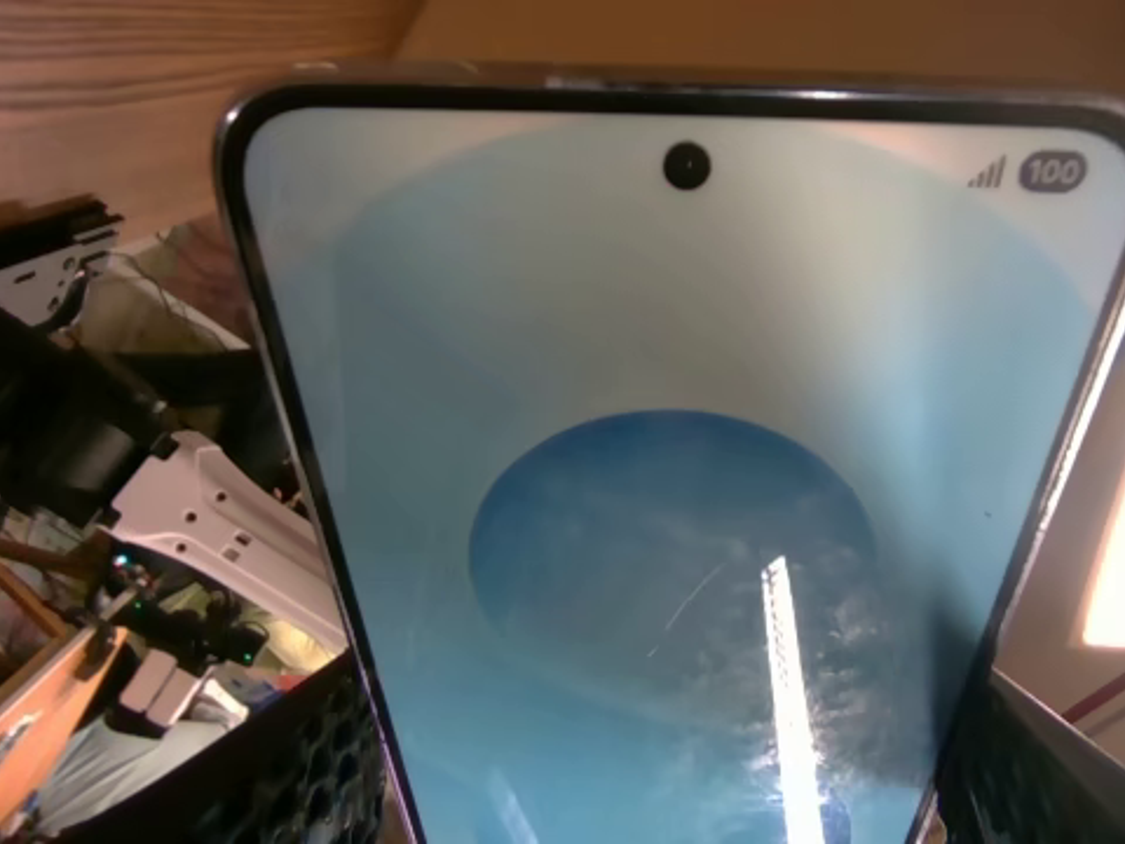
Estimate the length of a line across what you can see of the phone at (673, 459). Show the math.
Real size: about 6.9 cm
Edge pixels: (298, 459), (1069, 459)
Size in pixels = 1069 - 298 = 771 px
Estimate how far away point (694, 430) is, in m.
0.07
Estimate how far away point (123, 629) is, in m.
1.47
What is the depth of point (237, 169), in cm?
5.7
